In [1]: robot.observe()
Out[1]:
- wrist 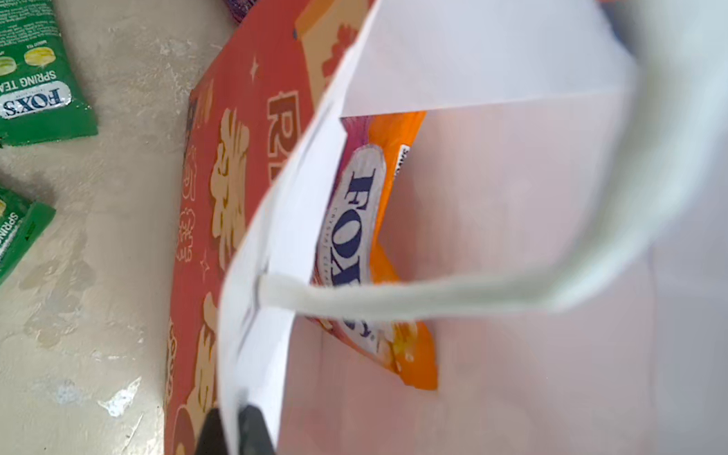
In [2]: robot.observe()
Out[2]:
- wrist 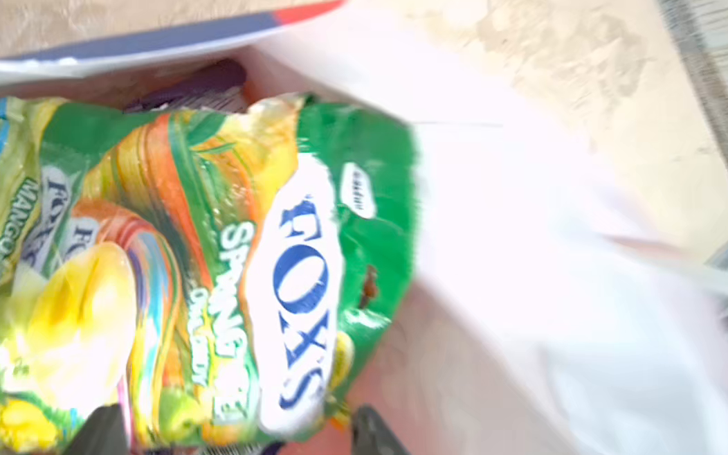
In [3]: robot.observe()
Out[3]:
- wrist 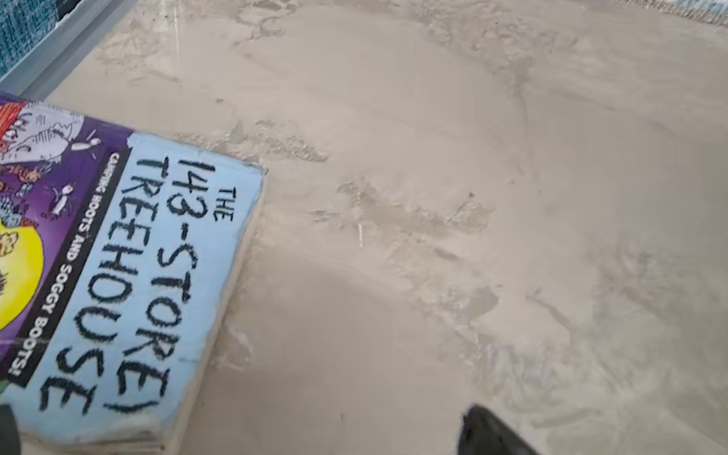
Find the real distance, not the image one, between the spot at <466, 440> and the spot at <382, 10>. 288 millimeters
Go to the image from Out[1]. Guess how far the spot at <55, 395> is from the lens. 281 millimeters
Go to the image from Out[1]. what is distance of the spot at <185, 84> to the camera 295 millimeters
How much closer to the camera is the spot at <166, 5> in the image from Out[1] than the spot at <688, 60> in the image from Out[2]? 256 millimeters
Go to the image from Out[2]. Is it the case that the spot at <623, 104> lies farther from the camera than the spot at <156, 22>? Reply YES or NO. YES
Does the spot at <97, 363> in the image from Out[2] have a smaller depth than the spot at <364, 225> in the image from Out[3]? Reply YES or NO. YES
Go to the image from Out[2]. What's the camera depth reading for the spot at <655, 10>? 506 millimeters
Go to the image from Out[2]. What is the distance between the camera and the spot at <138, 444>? 138 millimeters
